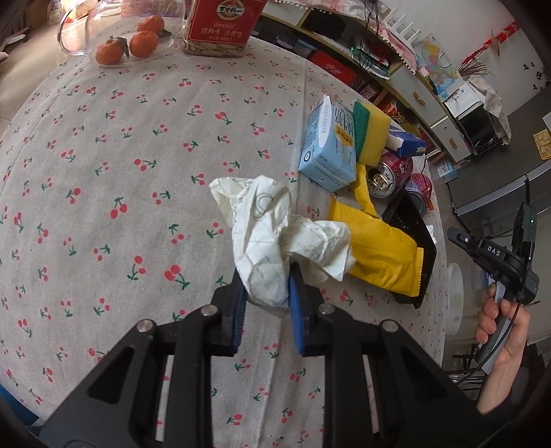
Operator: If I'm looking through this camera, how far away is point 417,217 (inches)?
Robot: about 9.4 inches
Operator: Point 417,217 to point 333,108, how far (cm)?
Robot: about 18.5 centimetres
